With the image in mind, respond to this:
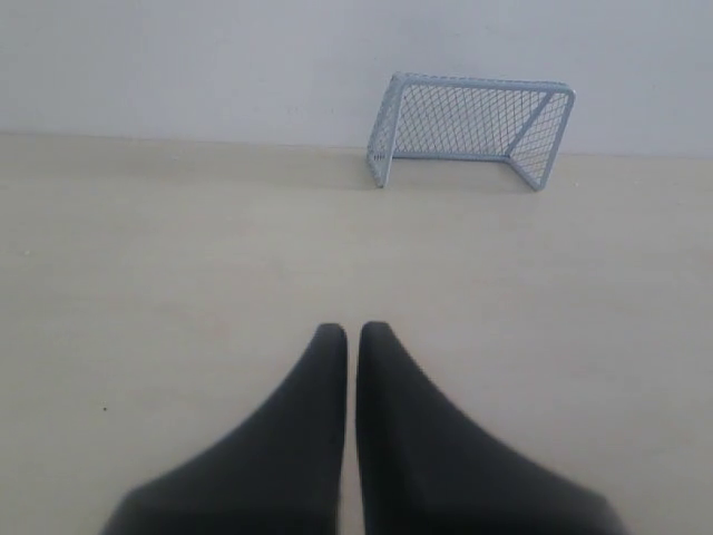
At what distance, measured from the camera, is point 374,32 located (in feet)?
2.062

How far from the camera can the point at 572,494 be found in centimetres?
5.7

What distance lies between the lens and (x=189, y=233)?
48.9cm

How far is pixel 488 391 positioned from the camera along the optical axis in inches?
14.47

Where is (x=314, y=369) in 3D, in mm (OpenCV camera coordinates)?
(-7, 21, 92)

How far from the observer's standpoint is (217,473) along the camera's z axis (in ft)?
0.198

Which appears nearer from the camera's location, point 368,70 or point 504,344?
point 504,344

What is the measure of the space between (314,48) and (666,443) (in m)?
0.504

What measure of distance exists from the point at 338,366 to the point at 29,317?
1.173ft

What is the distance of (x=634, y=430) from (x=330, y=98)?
0.474 m

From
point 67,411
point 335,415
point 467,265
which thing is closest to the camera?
point 335,415

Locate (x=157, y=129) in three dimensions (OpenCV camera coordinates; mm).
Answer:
(-229, -132, 644)

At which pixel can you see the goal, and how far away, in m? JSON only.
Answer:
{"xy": [469, 126], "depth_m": 0.688}

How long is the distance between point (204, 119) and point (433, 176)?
28.0 cm

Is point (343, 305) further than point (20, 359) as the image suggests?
Yes

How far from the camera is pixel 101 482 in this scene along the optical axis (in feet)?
0.928

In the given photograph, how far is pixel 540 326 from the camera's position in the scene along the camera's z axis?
0.435 meters

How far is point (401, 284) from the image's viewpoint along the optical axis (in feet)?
1.506
